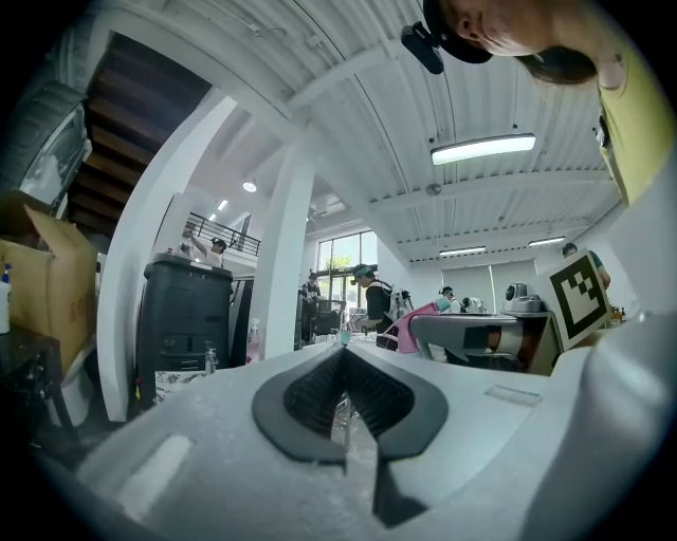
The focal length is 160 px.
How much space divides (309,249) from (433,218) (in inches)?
209.55

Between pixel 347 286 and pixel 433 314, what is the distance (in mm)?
5945

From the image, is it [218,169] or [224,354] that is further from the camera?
[218,169]

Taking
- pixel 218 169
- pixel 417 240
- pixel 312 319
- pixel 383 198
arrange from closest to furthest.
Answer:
1. pixel 383 198
2. pixel 312 319
3. pixel 417 240
4. pixel 218 169

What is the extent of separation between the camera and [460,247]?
3479mm

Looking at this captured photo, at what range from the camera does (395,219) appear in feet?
9.83

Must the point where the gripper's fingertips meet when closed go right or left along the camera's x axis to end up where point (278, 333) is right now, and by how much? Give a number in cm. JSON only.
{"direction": "left", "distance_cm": 36.6}

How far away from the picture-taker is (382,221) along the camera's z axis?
296.4 centimetres

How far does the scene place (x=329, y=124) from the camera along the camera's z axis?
1.29 m

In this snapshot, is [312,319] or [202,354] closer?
[202,354]

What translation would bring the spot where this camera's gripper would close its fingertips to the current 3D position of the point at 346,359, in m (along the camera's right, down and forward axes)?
(-0.004, 0.006, -0.015)

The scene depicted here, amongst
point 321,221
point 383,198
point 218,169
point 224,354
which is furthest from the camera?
point 321,221

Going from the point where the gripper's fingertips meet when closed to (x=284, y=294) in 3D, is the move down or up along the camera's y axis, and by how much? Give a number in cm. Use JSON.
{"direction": "down", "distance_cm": 10.6}

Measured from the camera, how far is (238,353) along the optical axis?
105.7cm

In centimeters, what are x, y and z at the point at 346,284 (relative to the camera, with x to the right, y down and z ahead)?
(24.4, 64.4, 608.4)

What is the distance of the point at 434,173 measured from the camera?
1778 mm

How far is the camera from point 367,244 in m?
6.27

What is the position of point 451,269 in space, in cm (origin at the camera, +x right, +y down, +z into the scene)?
(391.2, 6.9, 497.3)

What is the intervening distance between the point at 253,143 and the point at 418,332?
19.152ft

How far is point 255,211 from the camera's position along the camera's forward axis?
5.69 metres

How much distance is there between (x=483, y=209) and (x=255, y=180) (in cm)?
684.1

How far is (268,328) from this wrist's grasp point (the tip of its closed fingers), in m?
0.85

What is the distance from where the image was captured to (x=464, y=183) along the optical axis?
1.75 metres

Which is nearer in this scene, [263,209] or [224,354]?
[224,354]

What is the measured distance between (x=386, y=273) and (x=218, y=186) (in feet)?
22.79

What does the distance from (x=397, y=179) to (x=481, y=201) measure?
5.341 ft

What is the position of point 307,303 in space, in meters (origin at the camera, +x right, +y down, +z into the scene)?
(-0.609, 0.667, 2.893)
